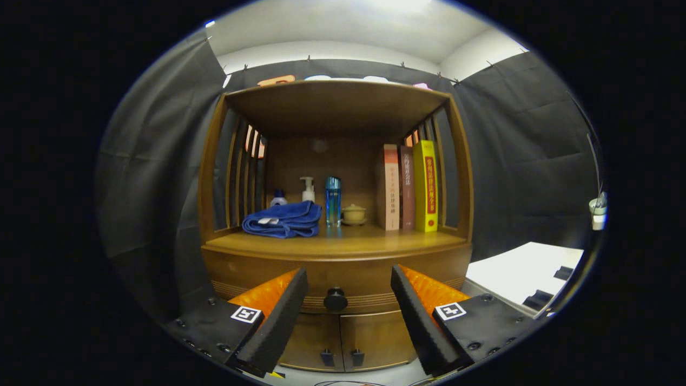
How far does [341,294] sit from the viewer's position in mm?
257

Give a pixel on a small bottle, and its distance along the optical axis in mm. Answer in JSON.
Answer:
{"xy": [278, 198], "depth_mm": 613}

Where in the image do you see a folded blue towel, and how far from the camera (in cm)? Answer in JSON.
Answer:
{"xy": [283, 220], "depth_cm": 41.3}

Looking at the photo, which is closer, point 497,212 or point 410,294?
point 410,294

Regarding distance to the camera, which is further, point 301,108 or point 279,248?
point 301,108

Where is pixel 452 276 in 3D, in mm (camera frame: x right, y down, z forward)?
(225, 194, 275)

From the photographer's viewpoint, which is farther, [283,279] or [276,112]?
[276,112]

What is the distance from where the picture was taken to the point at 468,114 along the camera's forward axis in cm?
108.2

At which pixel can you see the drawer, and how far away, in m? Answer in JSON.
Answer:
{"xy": [335, 287], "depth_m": 0.268}

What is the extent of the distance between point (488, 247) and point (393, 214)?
3.362 ft

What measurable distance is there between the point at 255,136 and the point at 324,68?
1149 mm

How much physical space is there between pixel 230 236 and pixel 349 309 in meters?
0.328

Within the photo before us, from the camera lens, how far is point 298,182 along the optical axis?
0.666 m

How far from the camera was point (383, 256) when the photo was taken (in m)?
0.278

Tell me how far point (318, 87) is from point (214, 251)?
0.467m

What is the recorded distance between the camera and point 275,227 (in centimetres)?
39.6

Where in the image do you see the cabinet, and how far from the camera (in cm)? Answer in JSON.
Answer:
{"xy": [212, 161], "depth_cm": 31.3}

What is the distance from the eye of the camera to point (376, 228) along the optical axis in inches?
20.51

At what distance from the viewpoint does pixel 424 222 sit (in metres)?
0.428

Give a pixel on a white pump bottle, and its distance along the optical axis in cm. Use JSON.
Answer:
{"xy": [307, 189], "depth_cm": 63.3}

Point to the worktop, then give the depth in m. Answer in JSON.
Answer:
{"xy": [342, 242], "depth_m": 0.353}

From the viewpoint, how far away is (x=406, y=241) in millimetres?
343

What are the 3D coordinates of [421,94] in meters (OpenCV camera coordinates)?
(0.194, -0.287, 0.348)
